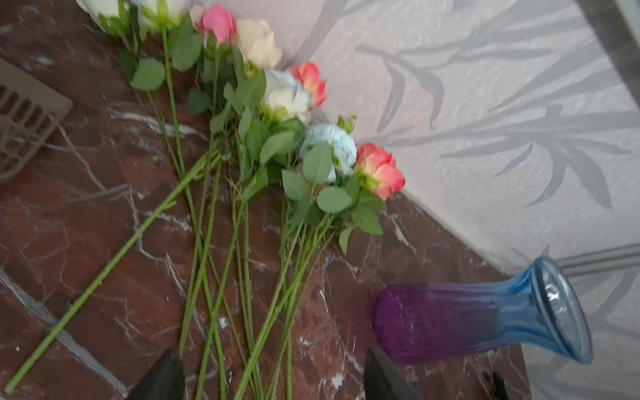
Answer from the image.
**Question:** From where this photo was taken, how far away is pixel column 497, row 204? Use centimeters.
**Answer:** roughly 76 cm

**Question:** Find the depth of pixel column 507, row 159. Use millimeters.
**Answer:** roughly 653 mm

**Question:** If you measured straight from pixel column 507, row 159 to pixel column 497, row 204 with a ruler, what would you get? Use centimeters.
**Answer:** roughly 13 cm

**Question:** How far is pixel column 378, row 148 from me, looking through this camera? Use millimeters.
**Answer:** roughly 485 mm

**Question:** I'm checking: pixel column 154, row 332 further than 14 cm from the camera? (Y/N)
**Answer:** Y

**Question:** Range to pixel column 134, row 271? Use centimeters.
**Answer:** roughly 28 cm

